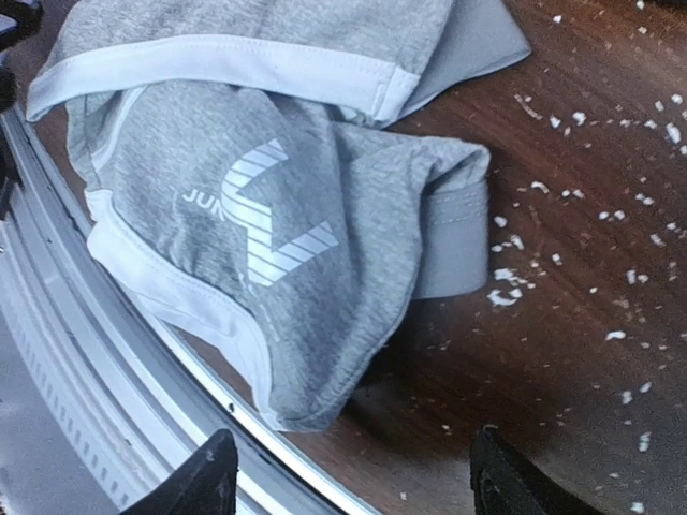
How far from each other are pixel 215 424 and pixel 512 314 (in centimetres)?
14.1

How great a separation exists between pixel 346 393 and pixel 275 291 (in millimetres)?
36

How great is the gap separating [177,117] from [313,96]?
48mm

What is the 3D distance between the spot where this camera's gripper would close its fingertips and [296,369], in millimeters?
29

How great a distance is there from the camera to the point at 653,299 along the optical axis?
0.093m

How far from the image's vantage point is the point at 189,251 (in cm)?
11.0

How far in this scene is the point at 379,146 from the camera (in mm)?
112

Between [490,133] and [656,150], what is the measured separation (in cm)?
6.4

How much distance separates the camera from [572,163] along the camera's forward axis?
0.339 ft

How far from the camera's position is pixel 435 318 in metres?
0.118

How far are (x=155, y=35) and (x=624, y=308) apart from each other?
19.1 centimetres

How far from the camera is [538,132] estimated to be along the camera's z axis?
107mm

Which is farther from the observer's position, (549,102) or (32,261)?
(32,261)

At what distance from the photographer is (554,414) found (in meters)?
0.104

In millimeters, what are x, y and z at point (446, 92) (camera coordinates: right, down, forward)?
(34, -57, 117)

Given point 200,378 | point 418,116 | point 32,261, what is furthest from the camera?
point 32,261

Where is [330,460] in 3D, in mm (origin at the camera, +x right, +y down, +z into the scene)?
(-7, 81, 129)

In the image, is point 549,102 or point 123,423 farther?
point 123,423

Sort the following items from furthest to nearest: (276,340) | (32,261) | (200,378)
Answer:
(32,261) > (200,378) > (276,340)

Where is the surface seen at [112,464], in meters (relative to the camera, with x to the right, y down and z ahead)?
(-0.150, 0.133, 0.171)

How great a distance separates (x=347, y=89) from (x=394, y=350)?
90 millimetres

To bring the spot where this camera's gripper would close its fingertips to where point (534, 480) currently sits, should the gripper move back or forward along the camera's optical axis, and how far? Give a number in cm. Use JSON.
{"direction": "back", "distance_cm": 3.2}

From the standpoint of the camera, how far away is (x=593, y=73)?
100 millimetres

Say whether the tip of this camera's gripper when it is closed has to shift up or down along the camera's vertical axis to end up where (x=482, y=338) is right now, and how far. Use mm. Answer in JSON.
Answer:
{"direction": "up", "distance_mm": 27}

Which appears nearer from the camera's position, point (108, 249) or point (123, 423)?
point (108, 249)

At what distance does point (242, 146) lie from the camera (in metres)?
0.099

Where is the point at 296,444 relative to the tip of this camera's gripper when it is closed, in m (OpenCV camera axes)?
(-0.023, 0.022, 0.041)
